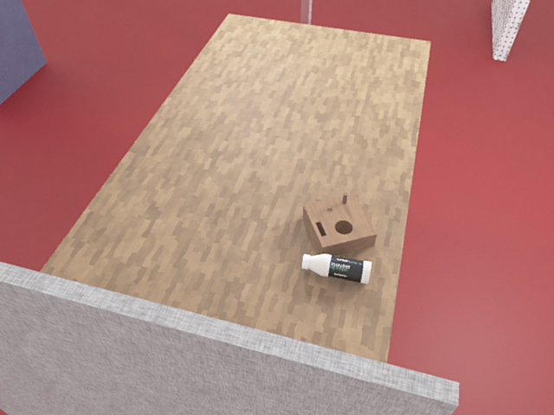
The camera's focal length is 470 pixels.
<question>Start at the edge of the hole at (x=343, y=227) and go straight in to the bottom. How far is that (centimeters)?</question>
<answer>~3.1 centimetres</answer>
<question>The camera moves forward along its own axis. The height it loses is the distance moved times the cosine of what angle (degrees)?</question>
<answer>~41 degrees</answer>
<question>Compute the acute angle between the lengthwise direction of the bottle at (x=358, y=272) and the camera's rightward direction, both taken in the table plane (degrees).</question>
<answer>~12 degrees</answer>
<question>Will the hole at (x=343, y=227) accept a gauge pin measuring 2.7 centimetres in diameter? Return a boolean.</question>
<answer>true</answer>
